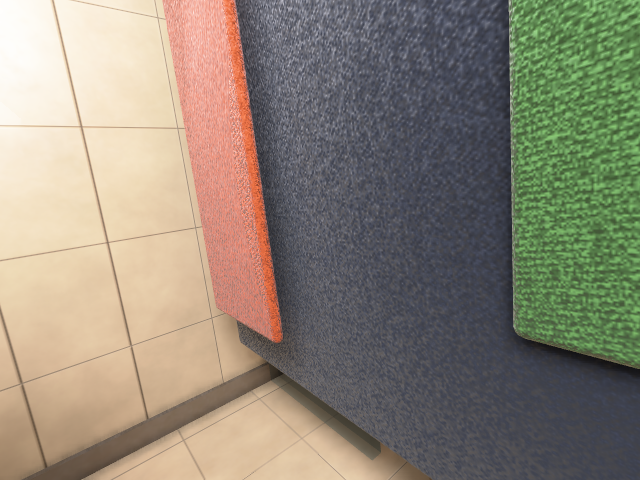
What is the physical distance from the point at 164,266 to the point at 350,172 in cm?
84.2

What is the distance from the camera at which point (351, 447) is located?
3.363 feet

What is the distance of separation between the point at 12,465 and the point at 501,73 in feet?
4.903

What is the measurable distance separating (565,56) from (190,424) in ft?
4.748

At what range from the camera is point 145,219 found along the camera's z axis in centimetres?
110.7

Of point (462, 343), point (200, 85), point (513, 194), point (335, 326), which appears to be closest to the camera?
point (513, 194)

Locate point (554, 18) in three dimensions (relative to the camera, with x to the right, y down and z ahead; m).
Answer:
(0.236, -0.223, 0.327)

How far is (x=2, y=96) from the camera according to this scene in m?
0.874

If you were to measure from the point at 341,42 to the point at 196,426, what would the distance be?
1.312 m

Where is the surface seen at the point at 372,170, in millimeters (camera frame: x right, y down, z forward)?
(93, -124, 576)

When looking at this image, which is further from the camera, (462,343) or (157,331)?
(157,331)

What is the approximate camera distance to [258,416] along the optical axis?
1.216 meters

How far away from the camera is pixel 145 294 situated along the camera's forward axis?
3.677 feet

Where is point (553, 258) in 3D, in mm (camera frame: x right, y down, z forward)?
(265, 21, 368)

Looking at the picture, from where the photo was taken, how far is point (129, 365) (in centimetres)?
110.4

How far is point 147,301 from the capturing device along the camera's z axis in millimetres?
1126

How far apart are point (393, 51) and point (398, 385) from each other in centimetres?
58.8

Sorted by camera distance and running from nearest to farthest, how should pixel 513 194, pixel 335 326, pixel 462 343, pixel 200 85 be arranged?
pixel 513 194, pixel 462 343, pixel 335 326, pixel 200 85

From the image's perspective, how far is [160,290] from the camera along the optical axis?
1.150 m

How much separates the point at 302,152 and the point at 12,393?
3.504ft

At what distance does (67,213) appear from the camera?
38.40 inches

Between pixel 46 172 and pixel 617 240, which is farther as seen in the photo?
pixel 46 172
